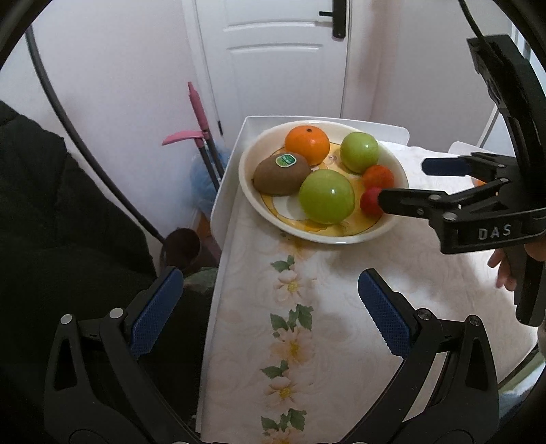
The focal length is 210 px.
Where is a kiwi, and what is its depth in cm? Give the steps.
Position in the image: (282, 174)
Edge pixels: (281, 152), (281, 196)
Apparent size = 196 − 152 = 44 px
Real size ≈ 4.7 cm
Distance from the camera = focal length × real size ÷ apparent size = 210 × 4.7 ÷ 44 = 22.4 cm
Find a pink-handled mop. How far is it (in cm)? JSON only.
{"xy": [198, 116], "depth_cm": 38.7}
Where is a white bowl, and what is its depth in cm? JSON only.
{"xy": [247, 184], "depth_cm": 21.3}
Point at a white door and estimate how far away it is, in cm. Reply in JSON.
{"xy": [273, 51], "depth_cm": 85.0}
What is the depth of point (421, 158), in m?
0.278
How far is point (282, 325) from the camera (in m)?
0.158
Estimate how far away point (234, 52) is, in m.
0.858
